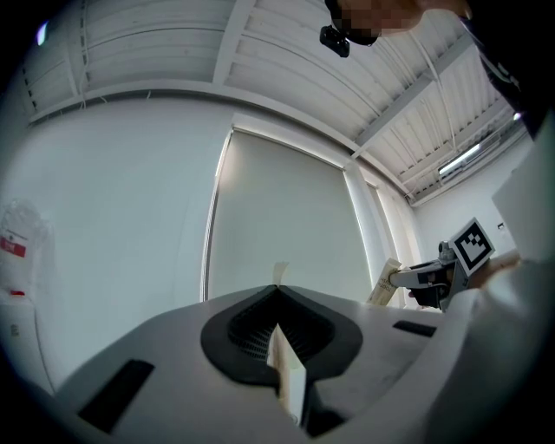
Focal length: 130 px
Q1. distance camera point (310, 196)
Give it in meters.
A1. About 1.237 m.

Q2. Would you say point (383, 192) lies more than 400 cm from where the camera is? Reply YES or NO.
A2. NO

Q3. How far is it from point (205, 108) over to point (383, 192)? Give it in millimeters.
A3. My estimate is 3065 mm.

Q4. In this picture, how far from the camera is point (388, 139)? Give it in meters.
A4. About 1.555 m.

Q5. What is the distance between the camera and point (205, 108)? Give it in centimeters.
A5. That's 91.0 cm.

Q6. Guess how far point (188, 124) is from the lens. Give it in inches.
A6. Roughly 30.6 in from the viewpoint.

